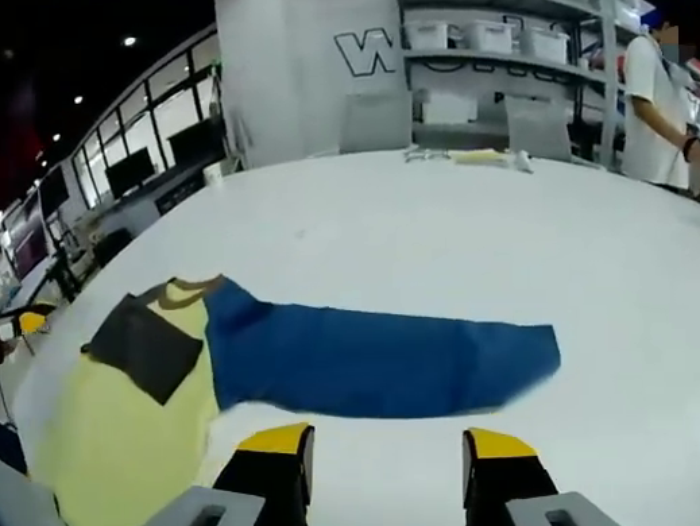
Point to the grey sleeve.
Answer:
(146, 347)

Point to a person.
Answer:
(658, 91)

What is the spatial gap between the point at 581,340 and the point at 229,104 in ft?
9.407

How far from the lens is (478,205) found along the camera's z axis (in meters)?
0.469

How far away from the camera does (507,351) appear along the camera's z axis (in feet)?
0.697

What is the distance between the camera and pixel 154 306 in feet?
1.235

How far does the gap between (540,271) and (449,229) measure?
15.2cm

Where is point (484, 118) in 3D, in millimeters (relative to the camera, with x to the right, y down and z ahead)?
(1123, -1308, 2061)

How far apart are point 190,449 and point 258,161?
2.737 meters

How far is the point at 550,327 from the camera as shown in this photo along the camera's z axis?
8.78 inches

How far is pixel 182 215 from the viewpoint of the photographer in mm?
789

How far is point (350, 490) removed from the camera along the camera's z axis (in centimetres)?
14.9

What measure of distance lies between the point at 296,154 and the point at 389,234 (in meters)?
2.392

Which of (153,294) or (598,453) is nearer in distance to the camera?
(598,453)

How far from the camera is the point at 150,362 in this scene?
27.4cm

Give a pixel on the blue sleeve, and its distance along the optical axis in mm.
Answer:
(375, 360), 237 mm

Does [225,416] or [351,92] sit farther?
[351,92]

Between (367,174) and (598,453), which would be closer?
(598,453)

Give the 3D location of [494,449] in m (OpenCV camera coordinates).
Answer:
(0.047, 0.061, 0.071)

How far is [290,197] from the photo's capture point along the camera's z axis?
656mm
